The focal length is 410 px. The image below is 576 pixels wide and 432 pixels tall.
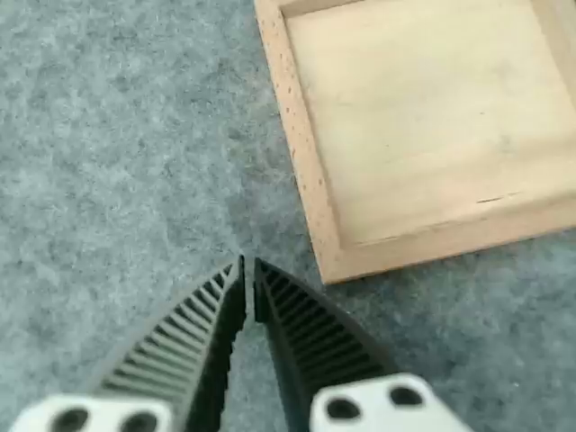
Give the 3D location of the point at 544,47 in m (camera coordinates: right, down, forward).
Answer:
(0.105, -0.064, 0.160)

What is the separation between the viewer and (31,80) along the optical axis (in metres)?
0.171

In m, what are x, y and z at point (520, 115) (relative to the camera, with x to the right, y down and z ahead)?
(0.092, -0.036, 0.156)

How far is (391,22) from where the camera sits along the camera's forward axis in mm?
166

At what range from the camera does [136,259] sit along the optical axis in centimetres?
15.8

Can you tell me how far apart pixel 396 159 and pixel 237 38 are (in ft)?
0.268

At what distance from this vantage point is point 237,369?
0.489 ft

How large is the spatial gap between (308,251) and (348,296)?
0.022m

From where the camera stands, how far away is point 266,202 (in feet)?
0.523

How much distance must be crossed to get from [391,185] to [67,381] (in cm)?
14.2

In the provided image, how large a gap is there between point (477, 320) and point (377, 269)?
40 millimetres

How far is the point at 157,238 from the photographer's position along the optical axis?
6.24 inches

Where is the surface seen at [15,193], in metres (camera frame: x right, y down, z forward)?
(-0.105, -0.007, 0.164)

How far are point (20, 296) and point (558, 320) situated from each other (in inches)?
7.74

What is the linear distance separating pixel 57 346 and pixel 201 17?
142 millimetres

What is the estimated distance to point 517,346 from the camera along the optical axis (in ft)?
0.463

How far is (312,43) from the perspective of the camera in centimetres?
16.5

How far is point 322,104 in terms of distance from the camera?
0.160 metres
